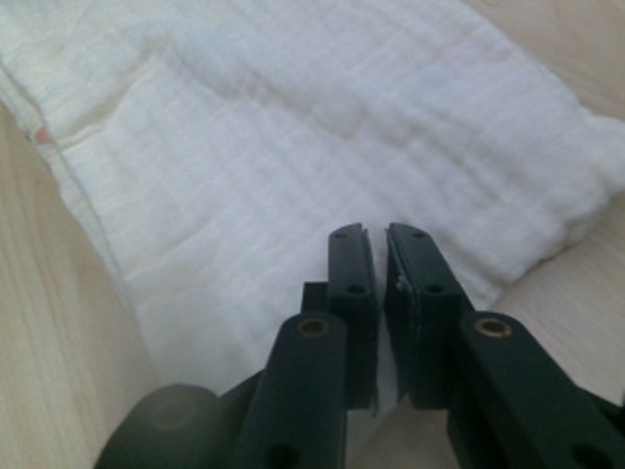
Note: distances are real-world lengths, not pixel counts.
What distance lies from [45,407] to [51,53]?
0.137 m

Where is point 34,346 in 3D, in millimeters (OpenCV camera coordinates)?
(-83, 34, 132)

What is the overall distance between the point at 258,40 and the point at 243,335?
0.108 m

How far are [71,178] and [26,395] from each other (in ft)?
0.219

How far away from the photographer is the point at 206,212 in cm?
11.8

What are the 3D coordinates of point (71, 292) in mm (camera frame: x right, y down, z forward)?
(-75, 18, 136)

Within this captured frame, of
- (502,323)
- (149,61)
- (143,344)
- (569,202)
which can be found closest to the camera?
(502,323)

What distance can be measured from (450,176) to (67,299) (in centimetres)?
11.9

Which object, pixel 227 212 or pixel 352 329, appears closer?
pixel 352 329

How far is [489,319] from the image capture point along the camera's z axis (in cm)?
6.9

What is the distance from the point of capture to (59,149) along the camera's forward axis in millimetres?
149

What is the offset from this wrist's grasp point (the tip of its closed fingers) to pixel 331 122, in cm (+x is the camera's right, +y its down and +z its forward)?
(-1.0, -3.9, 1.1)

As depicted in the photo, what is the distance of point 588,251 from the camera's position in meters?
0.104

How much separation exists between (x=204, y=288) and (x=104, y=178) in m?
0.058

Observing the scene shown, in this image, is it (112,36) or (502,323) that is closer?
(502,323)

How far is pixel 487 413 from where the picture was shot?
0.182 ft

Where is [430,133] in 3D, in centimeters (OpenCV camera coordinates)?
(3.0, -2.6, 10.6)

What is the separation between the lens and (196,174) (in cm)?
12.8

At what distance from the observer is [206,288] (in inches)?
4.11

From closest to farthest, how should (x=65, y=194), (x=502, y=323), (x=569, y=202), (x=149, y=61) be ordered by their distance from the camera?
(x=502, y=323)
(x=569, y=202)
(x=65, y=194)
(x=149, y=61)

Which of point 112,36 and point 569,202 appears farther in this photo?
point 112,36

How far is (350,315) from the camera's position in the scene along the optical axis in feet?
0.244

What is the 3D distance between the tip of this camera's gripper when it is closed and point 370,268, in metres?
0.029

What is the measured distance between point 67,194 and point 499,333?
138 millimetres

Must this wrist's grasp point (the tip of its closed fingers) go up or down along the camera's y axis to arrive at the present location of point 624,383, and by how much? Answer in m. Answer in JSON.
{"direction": "down", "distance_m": 0.028}

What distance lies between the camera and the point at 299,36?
0.487ft

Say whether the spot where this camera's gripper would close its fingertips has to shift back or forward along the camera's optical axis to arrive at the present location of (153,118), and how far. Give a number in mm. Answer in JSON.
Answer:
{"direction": "forward", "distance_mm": 36}
